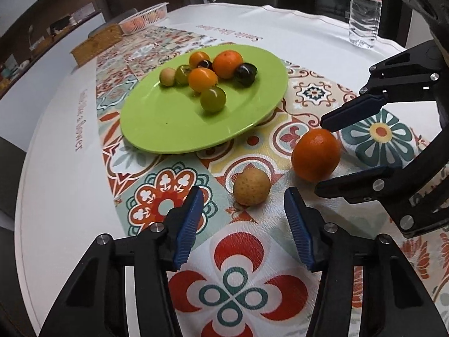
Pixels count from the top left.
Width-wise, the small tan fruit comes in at 2.6 cm.
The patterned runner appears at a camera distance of 10.5 cm.
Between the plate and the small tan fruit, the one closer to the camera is the small tan fruit.
